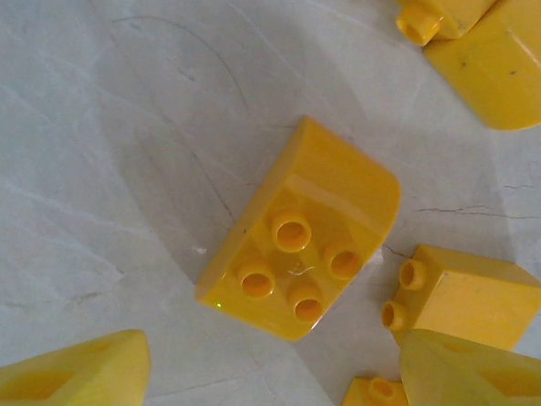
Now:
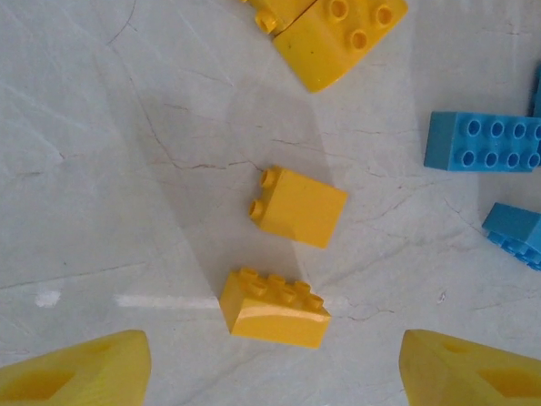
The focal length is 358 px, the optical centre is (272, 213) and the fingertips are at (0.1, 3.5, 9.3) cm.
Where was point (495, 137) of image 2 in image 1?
out of view
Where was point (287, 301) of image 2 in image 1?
out of view
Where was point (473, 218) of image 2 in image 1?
out of view
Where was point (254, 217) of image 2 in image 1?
[393, 328]
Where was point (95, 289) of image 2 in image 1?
out of view
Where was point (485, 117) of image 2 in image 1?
out of view
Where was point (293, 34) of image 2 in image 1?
[475, 44]
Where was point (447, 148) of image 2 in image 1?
out of view
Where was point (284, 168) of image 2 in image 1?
[441, 262]
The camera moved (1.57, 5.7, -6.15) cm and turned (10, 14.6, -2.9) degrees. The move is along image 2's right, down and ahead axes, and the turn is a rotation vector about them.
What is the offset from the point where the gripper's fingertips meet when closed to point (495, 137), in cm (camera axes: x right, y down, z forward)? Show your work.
Match in image 1: out of view, so can't triangulate
Estimated depth ~ 19.0 cm
Right of the camera ~ 12.0 cm
Down from the camera ~ -4.0 cm
Offset = (right, down, depth) - fingertips = (12.0, -4.0, 19.0) - (0.1, 3.5, 9.3) = (11.9, -7.5, 9.7) cm
Would the fingertips close on that exact spot? no
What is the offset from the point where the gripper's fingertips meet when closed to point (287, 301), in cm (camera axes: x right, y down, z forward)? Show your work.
Match in image 1: out of view, so can't triangulate
Estimated depth ~ 17.2 cm
Right of the camera = (x - centre x) * depth / focal length = (287 - 272) * 17.2 / 358 = 0.7 cm
Down from the camera = (y - centre y) * depth / focal length = (301 - 213) * 17.2 / 358 = 4.2 cm
Offset = (right, down, depth) - fingertips = (0.7, 4.2, 17.2) - (0.1, 3.5, 9.3) = (0.6, 0.7, 7.9) cm
Would the fingertips close on that exact spot? no
